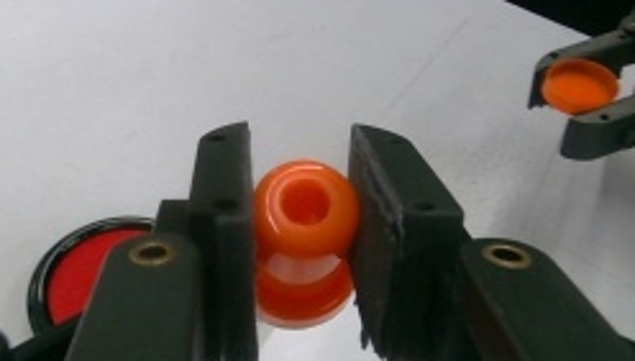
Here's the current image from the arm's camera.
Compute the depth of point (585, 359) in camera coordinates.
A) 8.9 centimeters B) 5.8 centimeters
B) 5.8 centimeters
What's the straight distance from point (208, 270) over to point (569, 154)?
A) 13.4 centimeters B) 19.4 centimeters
B) 19.4 centimeters
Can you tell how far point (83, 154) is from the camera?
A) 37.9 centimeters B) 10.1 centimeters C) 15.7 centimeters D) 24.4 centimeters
D) 24.4 centimeters
